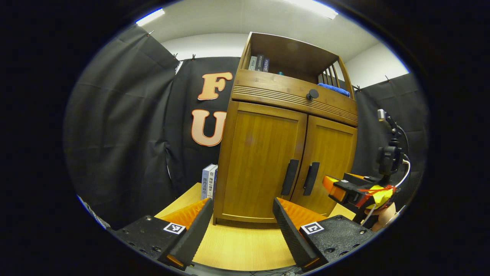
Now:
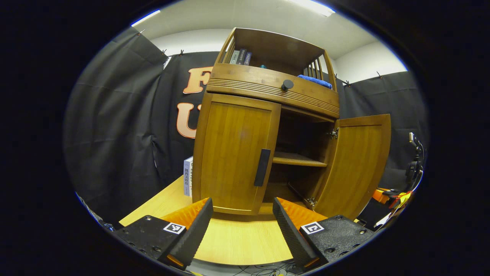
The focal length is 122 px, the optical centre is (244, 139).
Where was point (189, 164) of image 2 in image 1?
[208, 173]
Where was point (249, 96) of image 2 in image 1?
[275, 105]
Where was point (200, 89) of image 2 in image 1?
[216, 95]
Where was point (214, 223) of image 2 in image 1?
[235, 232]
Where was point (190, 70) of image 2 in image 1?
[203, 76]
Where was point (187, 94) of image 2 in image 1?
[202, 101]
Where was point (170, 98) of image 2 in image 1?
[183, 104]
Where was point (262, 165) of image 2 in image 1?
[289, 175]
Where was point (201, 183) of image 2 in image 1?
[226, 193]
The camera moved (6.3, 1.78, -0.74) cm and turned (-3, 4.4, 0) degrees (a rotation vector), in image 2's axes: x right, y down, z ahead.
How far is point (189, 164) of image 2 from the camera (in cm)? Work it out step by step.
Match in image 1: (208, 173)
Lens distortion: too large to triangulate
Depth ≈ 62.3 cm
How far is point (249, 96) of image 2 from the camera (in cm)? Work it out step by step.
Match in image 1: (275, 105)
Lens distortion: too large to triangulate
Depth ≈ 41.4 cm
